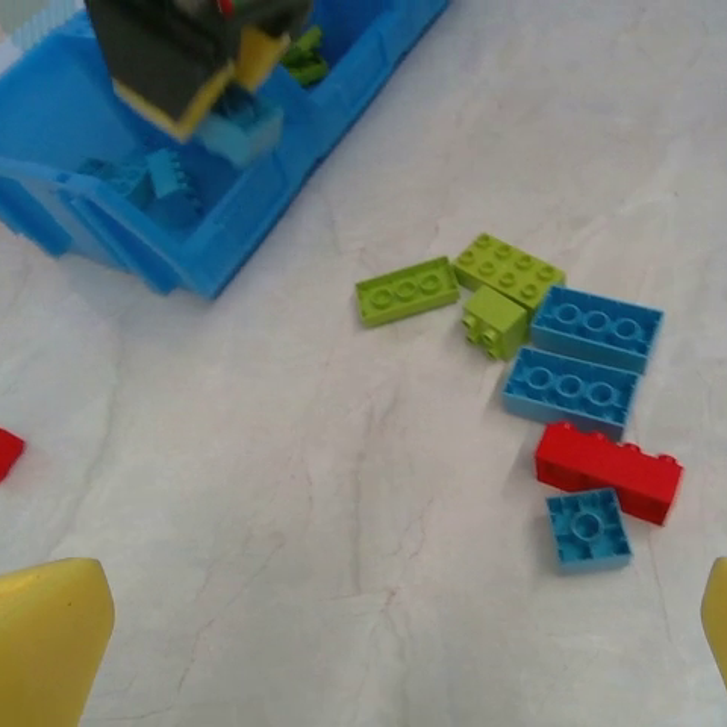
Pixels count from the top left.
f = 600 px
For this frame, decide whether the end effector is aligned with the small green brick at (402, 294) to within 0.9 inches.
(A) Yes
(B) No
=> B
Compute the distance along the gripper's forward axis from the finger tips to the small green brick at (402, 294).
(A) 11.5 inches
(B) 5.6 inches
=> A
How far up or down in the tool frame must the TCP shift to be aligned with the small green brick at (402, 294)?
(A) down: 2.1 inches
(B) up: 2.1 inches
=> A
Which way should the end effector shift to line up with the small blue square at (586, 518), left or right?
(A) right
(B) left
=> A
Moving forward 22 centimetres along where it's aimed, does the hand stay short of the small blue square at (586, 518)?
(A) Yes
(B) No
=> B
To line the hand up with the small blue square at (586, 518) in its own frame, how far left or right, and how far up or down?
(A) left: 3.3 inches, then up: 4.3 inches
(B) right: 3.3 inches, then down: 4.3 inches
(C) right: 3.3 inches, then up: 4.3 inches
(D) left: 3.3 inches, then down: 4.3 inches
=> B
